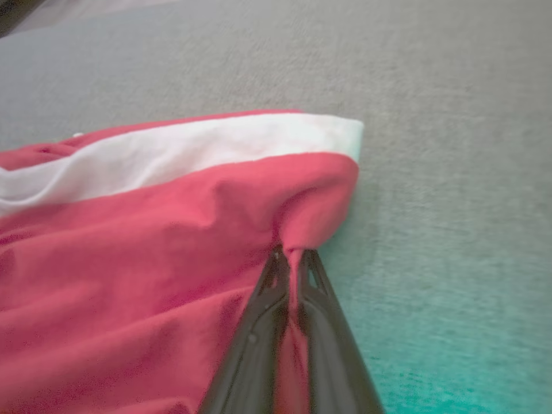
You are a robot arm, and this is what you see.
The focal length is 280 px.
1. how far is point 435,81 from point 162,69 in real life
a) 11.4 inches b) 6.8 inches c) 31.5 inches d) 18.9 inches
b)
2. I want to know how far point 428,326 is from point 373,38.
a) 12.6 inches b) 6.3 inches
b)
3. Please determine how far apart point 526,330 and point 199,72 are.
a) 8.3 inches b) 37.6 inches c) 17.7 inches
a)
4. Depth reading at point 506,286?
a) 3.4 inches b) 6.0 inches
a)
5. What's the camera's distance to point 199,72?
a) 33.7 inches b) 7.6 inches c) 16.0 inches d) 3.6 inches
b)
